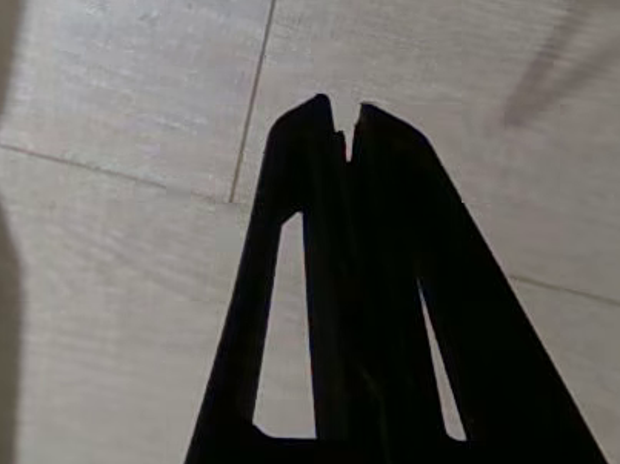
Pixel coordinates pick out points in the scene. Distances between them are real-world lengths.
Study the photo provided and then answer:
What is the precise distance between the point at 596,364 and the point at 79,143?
209mm

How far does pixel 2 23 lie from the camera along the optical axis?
1.136ft

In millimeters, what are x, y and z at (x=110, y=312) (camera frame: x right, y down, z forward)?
(-80, 32, 397)

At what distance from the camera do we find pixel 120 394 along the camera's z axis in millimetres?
414

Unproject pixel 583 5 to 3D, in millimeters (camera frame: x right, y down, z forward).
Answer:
(88, -73, 319)

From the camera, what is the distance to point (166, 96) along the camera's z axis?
0.35 metres

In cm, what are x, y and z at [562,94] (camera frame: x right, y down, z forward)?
(8.4, -4.6, 33.3)

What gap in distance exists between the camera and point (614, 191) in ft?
1.14

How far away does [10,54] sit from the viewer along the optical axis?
1.152 feet

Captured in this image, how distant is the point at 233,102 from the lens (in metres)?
0.35

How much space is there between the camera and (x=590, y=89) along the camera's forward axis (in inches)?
13.02

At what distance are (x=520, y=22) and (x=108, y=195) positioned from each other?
0.534 ft

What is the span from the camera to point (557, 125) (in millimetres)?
338

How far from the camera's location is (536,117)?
338mm
